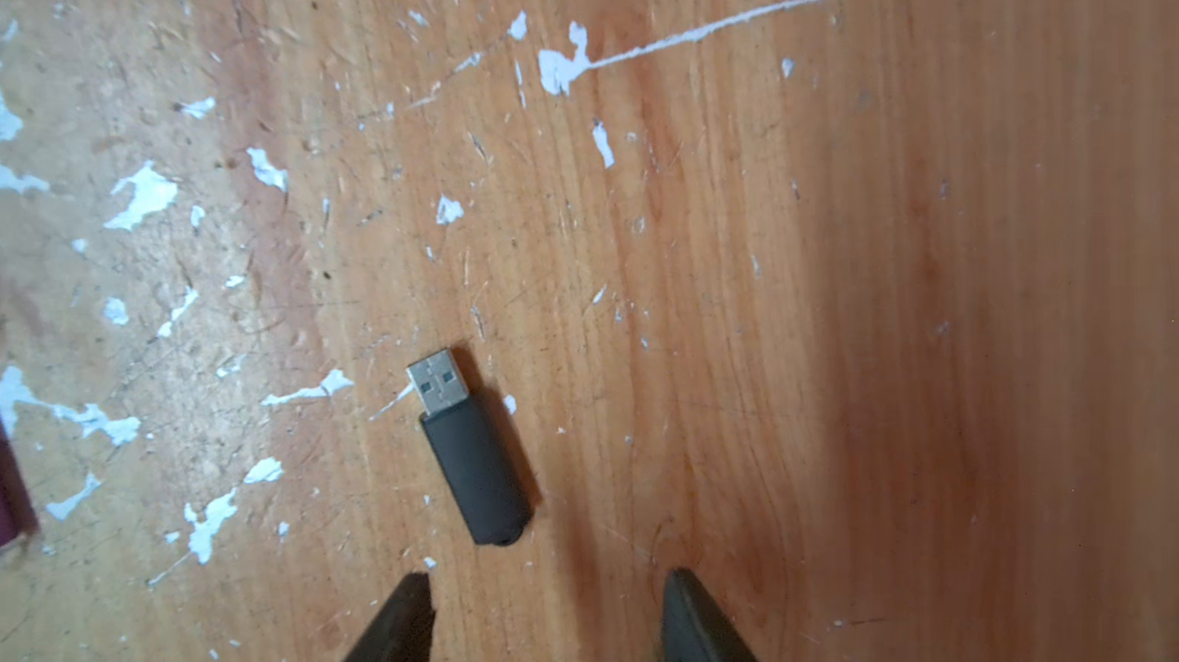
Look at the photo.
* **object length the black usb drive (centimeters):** 5.2
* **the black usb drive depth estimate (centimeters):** 13.2
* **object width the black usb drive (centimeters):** 1.7
